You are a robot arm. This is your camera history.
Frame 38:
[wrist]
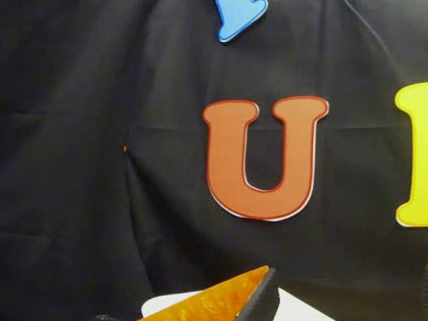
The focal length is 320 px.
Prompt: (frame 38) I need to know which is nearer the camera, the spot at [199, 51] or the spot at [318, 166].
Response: spot at [318, 166]

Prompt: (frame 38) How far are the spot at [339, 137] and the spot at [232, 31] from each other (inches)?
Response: 16.6

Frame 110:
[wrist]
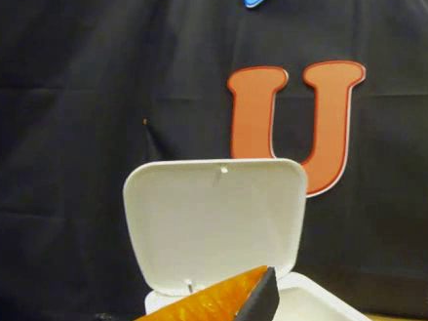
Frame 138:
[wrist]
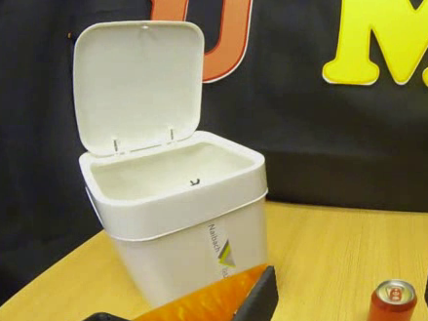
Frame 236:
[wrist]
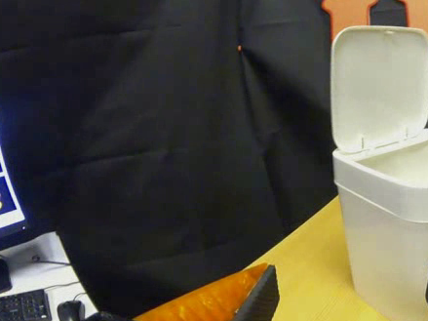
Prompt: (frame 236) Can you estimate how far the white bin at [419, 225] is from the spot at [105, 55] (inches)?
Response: 31.1

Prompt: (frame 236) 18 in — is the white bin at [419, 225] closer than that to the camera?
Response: Yes

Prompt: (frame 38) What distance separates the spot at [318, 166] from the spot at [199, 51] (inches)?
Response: 19.0

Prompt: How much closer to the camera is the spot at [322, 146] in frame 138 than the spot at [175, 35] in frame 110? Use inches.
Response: 7.7

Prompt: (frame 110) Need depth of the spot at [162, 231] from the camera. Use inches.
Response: 12.7

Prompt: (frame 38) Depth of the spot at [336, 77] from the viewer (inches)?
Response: 21.7

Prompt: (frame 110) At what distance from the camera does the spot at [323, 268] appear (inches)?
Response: 21.3

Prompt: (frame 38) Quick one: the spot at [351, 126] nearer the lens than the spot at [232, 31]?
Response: Yes

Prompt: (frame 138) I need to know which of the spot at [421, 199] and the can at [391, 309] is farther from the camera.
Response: spot at [421, 199]

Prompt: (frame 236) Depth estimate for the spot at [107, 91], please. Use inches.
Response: 30.5

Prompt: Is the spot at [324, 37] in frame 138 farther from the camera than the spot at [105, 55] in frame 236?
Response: No

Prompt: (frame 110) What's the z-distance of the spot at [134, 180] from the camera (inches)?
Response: 11.9

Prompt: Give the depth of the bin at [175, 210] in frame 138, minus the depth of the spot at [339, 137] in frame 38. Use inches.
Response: -9.1

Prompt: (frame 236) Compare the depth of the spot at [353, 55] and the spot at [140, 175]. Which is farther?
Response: spot at [140, 175]

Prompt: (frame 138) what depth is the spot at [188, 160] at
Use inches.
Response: 19.7

